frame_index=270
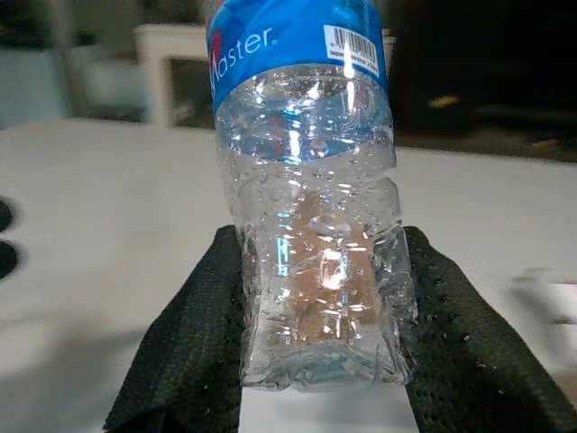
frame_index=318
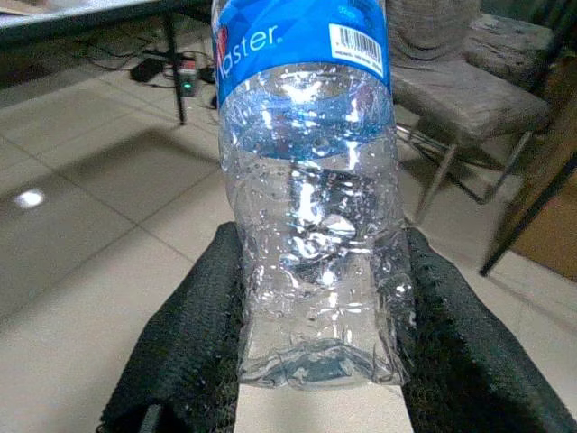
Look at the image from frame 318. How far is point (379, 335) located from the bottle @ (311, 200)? Somewhere around 32 mm.
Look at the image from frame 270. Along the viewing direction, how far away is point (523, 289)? Roughly 342 mm.
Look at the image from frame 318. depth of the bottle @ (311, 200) Somewhere near 82 mm.
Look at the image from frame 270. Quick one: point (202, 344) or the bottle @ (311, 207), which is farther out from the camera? The bottle @ (311, 207) is more distant.
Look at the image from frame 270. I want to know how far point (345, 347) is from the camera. 74 mm from the camera.
